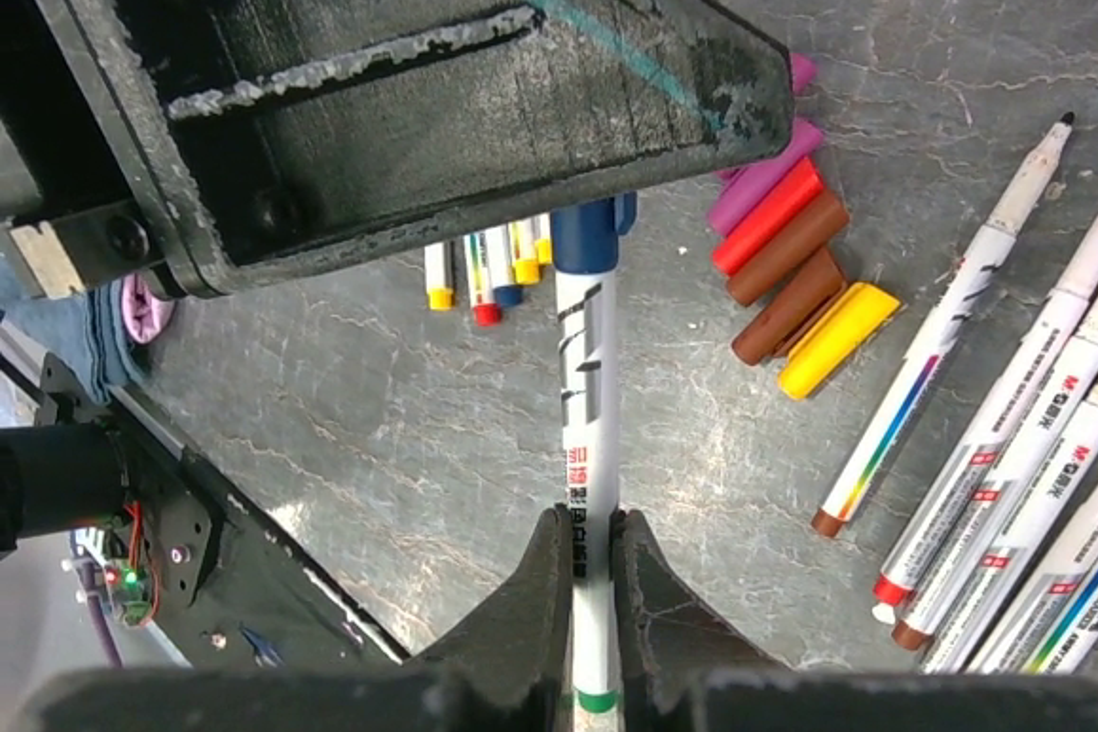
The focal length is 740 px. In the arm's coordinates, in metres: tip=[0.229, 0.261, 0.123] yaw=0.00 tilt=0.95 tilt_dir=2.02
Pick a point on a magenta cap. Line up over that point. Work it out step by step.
Magenta cap: pixel (755, 181)
Spot straight below the gripper: (772, 480)
Gap right in the image ≈ -0.002 m
Gap up in the image ≈ 0.094 m
Image right, in the arm's axes = (cos(yaw), sin(yaw)) = (cos(0.00), sin(0.00)) = (1.000, 0.000)
Image up, in the arm's axes = (-sin(yaw), cos(yaw)) = (0.000, 1.000)
Move = gap right × image right + gap up × image up = -0.002 × (1.000, 0.000) + 0.094 × (0.000, 1.000) = (-0.002, 0.094) m
Target = tip + move = (0.229, 0.261) + (-0.002, 0.094) = (0.227, 0.355) m
Distance to move = √((-0.002)² + 0.094²) = 0.094 m
Lined up already (within 0.02 m)? 0.094 ≥ 0.02, so no
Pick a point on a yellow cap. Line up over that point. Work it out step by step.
Yellow cap: pixel (865, 306)
Spot straight below the gripper: (772, 480)
Gap right in the image ≈ 0.031 m
Gap up in the image ≈ 0.054 m
Image right, in the arm's axes = (cos(yaw), sin(yaw)) = (cos(0.00), sin(0.00)) = (1.000, 0.000)
Image up, in the arm's axes = (-sin(yaw), cos(yaw)) = (0.000, 1.000)
Move = gap right × image right + gap up × image up = 0.031 × (1.000, 0.000) + 0.054 × (0.000, 1.000) = (0.031, 0.054) m
Target = tip + move = (0.229, 0.261) + (0.031, 0.054) = (0.260, 0.315) m
Distance to move = √(0.031² + 0.054²) = 0.062 m
Lined up already (within 0.02 m)? 0.062 ≥ 0.02, so no
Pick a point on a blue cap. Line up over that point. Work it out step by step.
Blue cap: pixel (507, 296)
Spot straight below the gripper: (772, 480)
Gap right in the image ≈ -0.103 m
Gap up in the image ≈ 0.066 m
Image right, in the arm's axes = (cos(yaw), sin(yaw)) = (cos(0.00), sin(0.00)) = (1.000, 0.000)
Image up, in the arm's axes = (-sin(yaw), cos(yaw)) = (0.000, 1.000)
Move = gap right × image right + gap up × image up = -0.103 × (1.000, 0.000) + 0.066 × (0.000, 1.000) = (-0.103, 0.066) m
Target = tip + move = (0.229, 0.261) + (-0.103, 0.066) = (0.126, 0.327) m
Distance to move = √((-0.103)² + 0.066²) = 0.122 m
Lined up already (within 0.02 m)? 0.122 ≥ 0.02, so no
